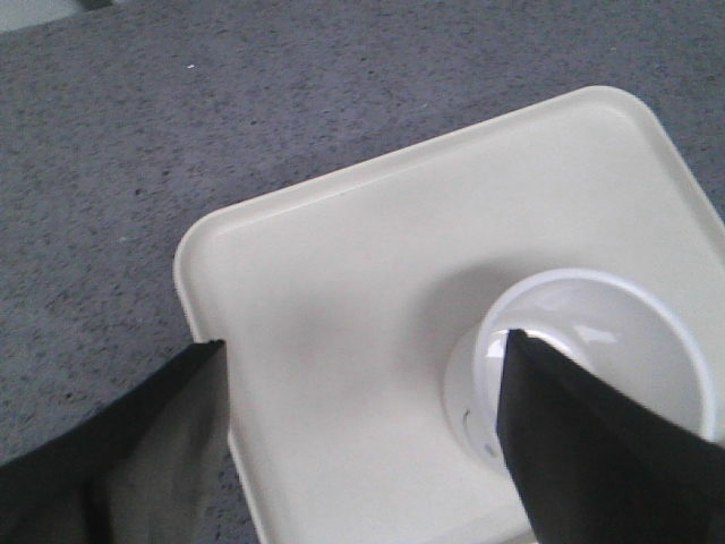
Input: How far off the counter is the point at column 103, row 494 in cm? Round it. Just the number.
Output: 23
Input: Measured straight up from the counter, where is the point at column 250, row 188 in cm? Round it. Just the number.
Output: 0
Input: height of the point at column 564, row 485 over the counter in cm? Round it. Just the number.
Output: 21
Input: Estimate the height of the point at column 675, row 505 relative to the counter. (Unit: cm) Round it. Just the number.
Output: 24
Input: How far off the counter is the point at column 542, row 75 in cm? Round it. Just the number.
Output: 0
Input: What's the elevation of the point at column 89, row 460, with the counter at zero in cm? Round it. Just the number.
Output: 23
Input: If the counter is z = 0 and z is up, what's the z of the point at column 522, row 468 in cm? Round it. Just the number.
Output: 20
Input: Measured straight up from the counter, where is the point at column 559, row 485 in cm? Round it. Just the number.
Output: 21
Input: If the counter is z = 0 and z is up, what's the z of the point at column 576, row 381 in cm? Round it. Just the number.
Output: 22
